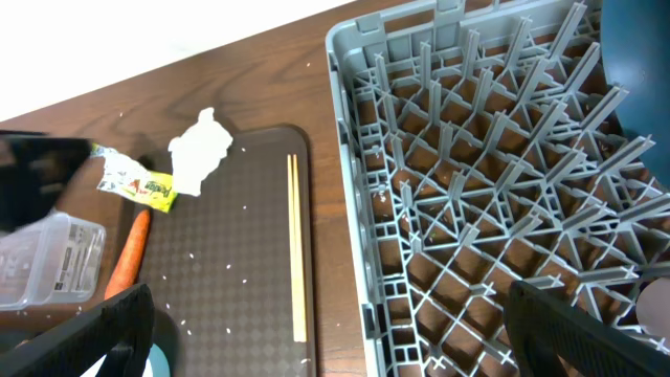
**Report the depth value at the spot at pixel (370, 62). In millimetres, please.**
465 millimetres

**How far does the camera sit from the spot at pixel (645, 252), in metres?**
0.330 metres

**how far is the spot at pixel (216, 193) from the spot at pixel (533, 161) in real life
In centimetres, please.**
41.2 centimetres

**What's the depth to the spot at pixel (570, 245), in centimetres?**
34.5 centimetres

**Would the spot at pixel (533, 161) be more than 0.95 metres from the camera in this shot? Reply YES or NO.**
NO

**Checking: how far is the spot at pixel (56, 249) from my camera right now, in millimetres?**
436 millimetres

